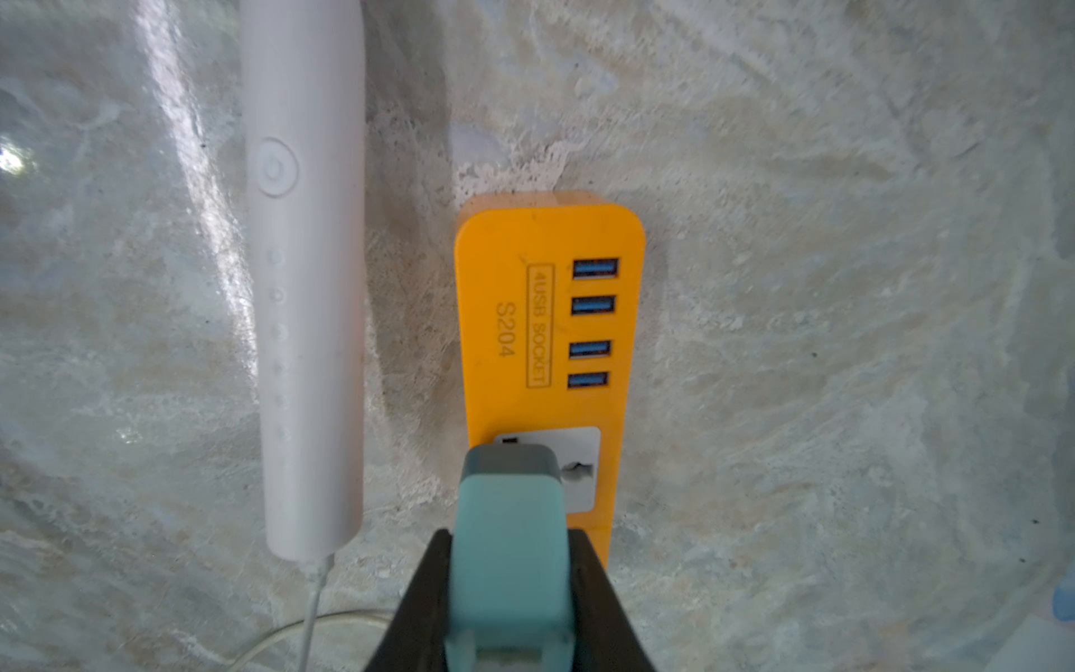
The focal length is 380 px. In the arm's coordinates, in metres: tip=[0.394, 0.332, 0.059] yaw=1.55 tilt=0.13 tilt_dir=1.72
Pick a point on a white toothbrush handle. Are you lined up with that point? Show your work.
White toothbrush handle: at (305, 292)
Going straight down, the gripper lands at: (499, 417)
Error right in the image ≈ -0.044 m
Error up in the image ≈ 0.059 m
Image right, in the arm's axes = (cos(yaw), sin(yaw)) = (cos(1.55), sin(1.55)) = (0.021, 1.000)
Image up, in the arm's axes = (-sin(yaw), cos(yaw)) = (-1.000, 0.021)
Move = error right * image right + error up * image up = -0.044 * (0.021, 1.000) + 0.059 * (-1.000, 0.021) = (-0.060, -0.043) m
Target = tip + move = (0.394, 0.332) + (-0.060, -0.043) = (0.334, 0.289) m
Distance to move = sqrt((-0.060)^2 + (-0.043)^2) = 0.074 m
Lined up (within 0.02 m)? 0.074 >= 0.02, so no
